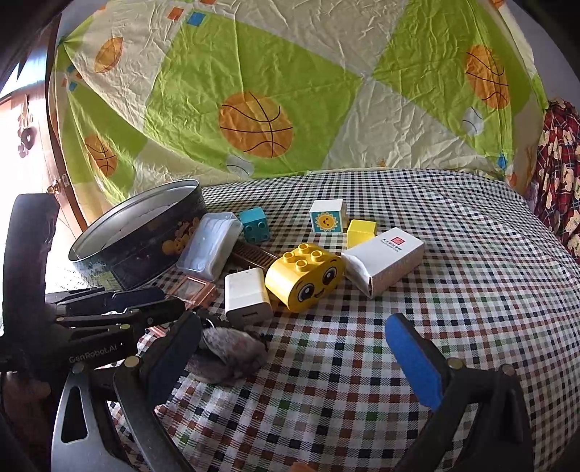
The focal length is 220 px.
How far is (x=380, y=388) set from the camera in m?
0.115

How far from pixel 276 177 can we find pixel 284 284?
0.386 meters

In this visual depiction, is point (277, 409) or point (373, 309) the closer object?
point (277, 409)

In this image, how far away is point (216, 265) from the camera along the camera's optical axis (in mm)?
220

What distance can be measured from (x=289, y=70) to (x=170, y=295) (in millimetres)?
431

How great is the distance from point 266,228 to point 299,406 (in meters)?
0.203

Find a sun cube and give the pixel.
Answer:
(326, 216)

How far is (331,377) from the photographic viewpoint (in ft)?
0.421

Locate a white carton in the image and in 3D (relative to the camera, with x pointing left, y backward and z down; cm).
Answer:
(384, 260), at (-7.9, -17.9, 0.9)

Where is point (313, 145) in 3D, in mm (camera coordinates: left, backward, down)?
(-43, -431, -220)

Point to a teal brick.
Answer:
[256, 225]

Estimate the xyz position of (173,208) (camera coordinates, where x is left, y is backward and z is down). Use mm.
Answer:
(150, -248, -52)

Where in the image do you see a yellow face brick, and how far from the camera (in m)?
(305, 276), 0.164 m

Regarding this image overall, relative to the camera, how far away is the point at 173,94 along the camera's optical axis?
362 mm

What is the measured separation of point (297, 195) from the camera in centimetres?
39.1

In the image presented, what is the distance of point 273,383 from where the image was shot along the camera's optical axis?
130mm

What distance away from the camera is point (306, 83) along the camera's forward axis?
345 millimetres

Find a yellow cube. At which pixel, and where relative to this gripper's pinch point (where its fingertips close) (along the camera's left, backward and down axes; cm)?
(361, 232), offset (-6.8, -8.9, -5.4)

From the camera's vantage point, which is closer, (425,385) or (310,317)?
(425,385)

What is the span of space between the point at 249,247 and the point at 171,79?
451mm

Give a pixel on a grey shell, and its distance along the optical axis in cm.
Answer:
(228,356), 12.5 cm

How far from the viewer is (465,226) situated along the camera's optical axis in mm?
242

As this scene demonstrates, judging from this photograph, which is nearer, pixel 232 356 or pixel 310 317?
pixel 232 356
